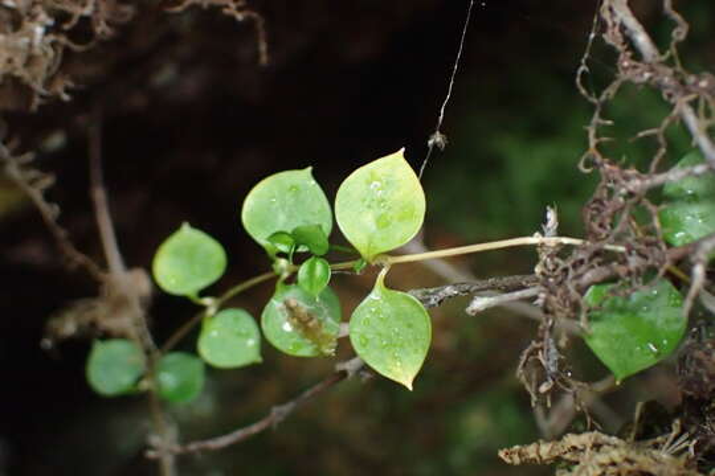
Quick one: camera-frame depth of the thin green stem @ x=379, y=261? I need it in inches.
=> ~3.6 in
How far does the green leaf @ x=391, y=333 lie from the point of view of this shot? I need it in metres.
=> ~0.087 m
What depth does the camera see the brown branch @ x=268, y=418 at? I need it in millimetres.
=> ~110 mm
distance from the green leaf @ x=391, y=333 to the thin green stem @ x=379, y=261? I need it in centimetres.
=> ~0.8 cm
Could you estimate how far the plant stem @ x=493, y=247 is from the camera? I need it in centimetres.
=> ~8.9 cm
